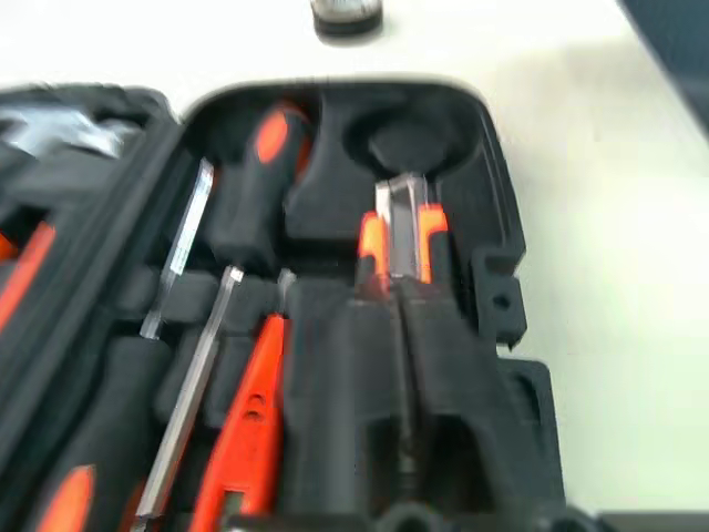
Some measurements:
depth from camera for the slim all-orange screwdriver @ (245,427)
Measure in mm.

Around 115 millimeters.

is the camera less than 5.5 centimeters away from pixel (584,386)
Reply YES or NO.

NO

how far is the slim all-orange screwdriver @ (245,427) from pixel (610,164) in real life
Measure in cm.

That's roughly 18.7 centimeters.

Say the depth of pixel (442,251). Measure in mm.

Approximately 128 millimeters.

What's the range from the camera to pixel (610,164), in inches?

It's about 7.7 inches away.

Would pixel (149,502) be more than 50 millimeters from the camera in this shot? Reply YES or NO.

YES

